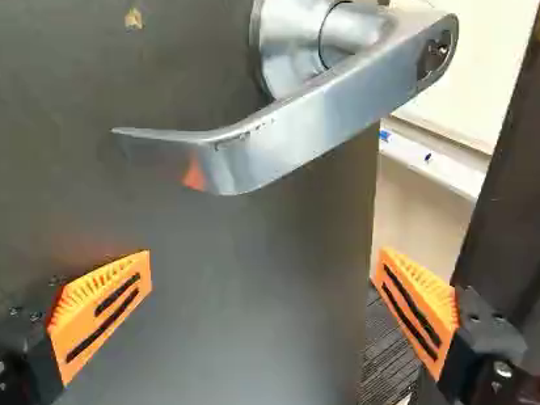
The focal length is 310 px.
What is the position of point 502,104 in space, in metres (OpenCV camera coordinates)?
(0.355, -0.152, 0.493)

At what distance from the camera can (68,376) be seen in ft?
0.395

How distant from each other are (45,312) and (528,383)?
176 millimetres

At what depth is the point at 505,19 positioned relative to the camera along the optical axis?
17.21 inches

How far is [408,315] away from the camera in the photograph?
157mm

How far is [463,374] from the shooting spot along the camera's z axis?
0.120m

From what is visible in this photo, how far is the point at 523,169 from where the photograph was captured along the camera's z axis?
18.2cm

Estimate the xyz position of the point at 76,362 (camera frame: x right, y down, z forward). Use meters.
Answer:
(-0.078, 0.064, 0.125)

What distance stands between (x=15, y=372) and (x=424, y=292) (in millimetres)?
156

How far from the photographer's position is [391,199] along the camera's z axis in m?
0.967

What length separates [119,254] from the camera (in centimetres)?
15.5

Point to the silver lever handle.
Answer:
(273, 130)

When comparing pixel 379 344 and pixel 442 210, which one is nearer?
pixel 442 210

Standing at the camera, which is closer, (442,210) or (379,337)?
(442,210)

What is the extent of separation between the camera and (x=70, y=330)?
0.394ft

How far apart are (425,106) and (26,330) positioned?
2.183 ft

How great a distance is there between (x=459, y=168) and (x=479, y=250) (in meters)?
0.374
